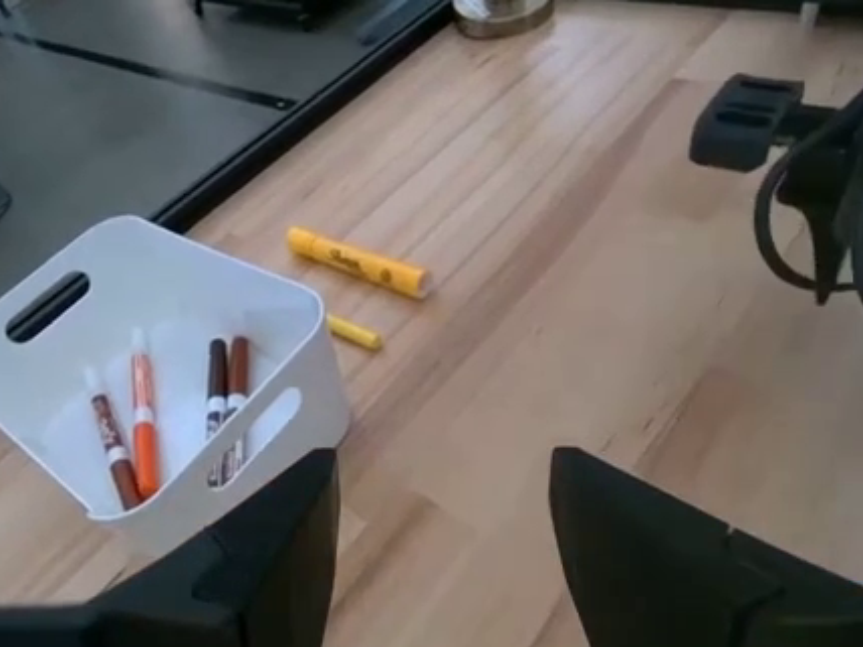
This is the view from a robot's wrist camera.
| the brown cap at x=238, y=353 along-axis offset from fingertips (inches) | 11.0 |
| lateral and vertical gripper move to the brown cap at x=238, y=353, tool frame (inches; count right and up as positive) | -4.1, -2.8 |
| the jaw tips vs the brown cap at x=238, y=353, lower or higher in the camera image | lower |
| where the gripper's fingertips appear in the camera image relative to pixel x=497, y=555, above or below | above |
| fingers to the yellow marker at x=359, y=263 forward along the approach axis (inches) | 12.8 |
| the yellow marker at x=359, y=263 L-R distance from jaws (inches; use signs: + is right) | -1.2 |
